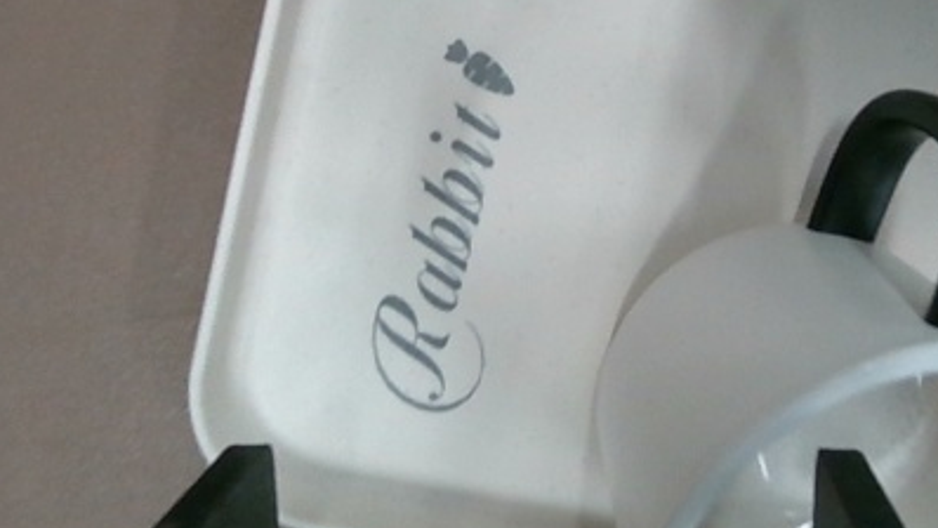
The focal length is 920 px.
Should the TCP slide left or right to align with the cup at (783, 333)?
Easy: right.
